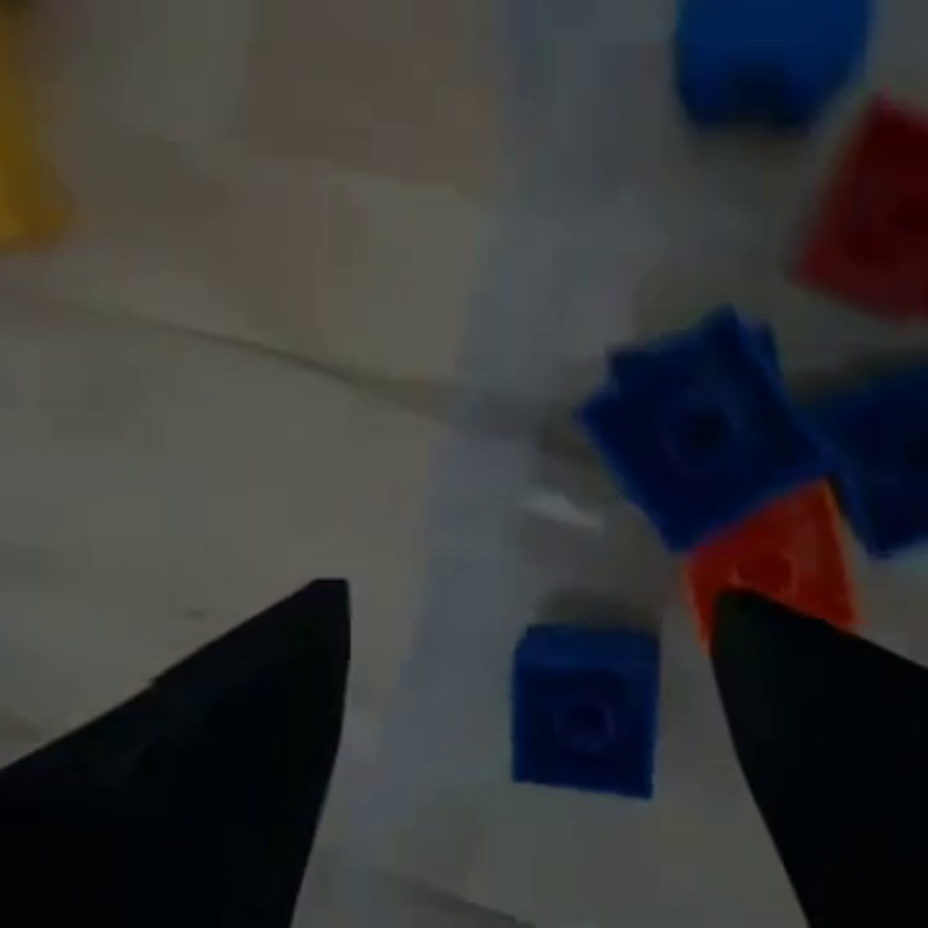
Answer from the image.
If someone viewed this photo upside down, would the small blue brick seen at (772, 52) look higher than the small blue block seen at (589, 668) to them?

no

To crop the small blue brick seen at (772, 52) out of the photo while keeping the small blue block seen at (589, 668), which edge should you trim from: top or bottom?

top

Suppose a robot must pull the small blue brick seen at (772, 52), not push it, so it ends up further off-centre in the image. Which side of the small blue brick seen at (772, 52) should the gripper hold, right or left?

right

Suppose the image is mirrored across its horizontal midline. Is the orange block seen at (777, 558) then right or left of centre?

right

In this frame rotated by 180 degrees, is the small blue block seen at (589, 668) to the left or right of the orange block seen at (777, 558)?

right

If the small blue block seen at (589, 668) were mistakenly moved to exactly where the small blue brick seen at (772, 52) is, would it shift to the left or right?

right

